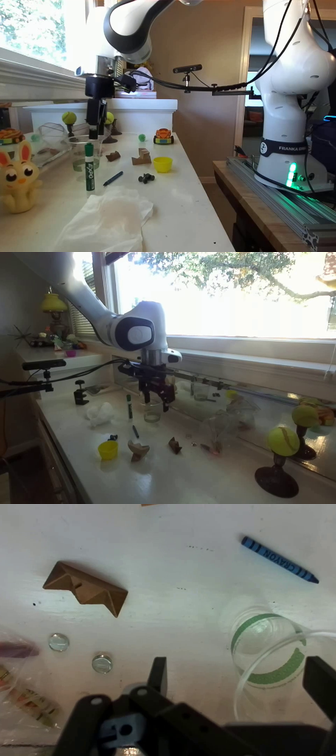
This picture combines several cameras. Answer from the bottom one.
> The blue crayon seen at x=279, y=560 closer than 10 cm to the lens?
No.
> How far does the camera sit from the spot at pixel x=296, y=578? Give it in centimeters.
23.3 cm.
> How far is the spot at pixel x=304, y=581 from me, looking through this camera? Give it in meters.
0.233 m.
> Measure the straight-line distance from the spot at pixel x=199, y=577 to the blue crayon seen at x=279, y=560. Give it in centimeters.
7.2 cm.
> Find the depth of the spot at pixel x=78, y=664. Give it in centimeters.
26.8 cm.
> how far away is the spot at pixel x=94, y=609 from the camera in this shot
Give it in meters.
0.244 m.
